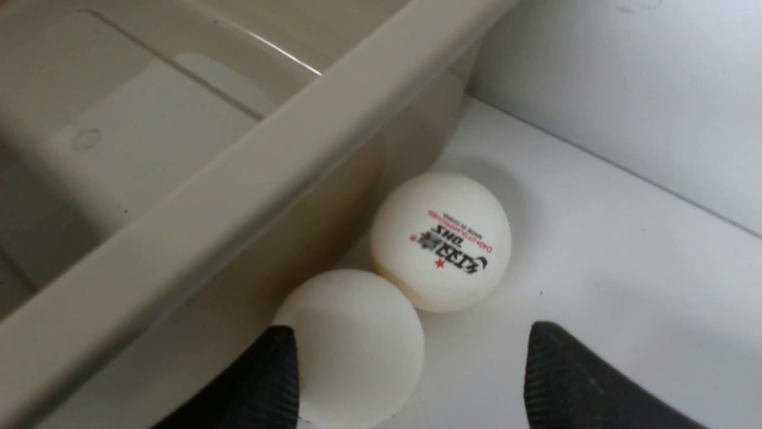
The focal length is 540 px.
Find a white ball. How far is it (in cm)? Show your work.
Location: (440, 231)
Edges: (392, 193), (494, 288)
Apparent span = sqrt((494 - 392)**2 + (288 - 193)**2) = 139 px
Real span ~ 3.6 cm
Depth = focal length * real span / apparent span = 540 * 3.6 / 139 = 14.0 cm
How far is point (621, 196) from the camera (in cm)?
17.7
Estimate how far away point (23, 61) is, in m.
0.241
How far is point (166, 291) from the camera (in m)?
0.071
